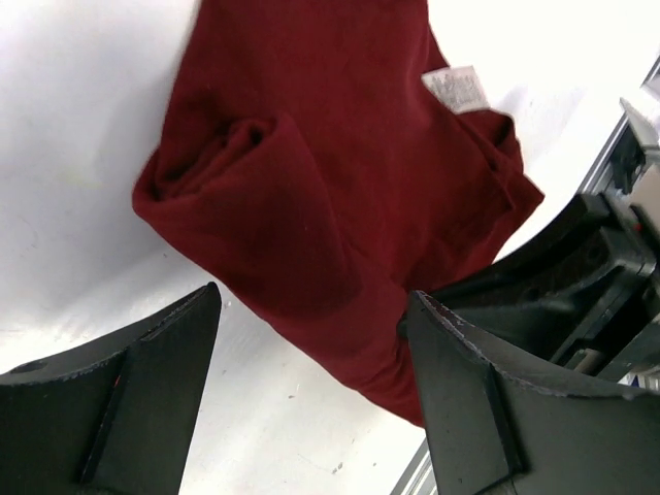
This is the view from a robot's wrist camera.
how far ahead along the gripper direction is the maroon t-shirt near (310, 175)
[1] 0.024 meters [2] 0.044 meters
[2] 0.044 meters
how far ahead along the gripper direction is the white care label
[1] 0.135 meters [2] 0.261 meters
[1] 0.135 meters
lateral delta fingertips to the white care label
[1] right 0.076 meters [2] left 0.076 meters
[1] right 0.076 meters
gripper axis vs the maroon t-shirt: inside 0.0094 meters?
[1] Yes [2] No
[2] No
